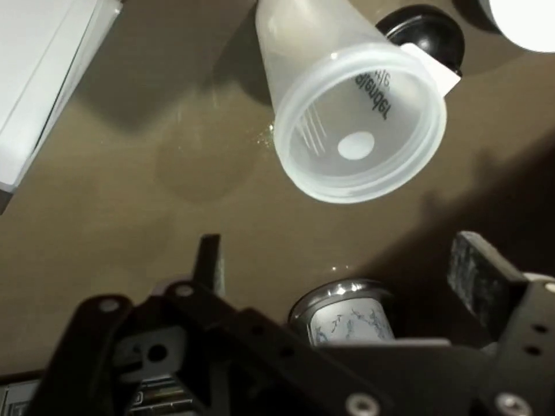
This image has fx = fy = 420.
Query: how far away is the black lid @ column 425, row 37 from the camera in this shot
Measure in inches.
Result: It's 14 in away.
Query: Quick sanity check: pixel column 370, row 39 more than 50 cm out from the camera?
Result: No
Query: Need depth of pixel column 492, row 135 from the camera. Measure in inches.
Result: Maybe 19 in.
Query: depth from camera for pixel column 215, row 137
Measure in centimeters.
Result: Looks like 43 cm.
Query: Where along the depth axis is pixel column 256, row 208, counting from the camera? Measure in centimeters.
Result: Looks like 50 cm.
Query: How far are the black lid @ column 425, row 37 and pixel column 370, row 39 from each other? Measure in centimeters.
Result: Looks like 18 cm.
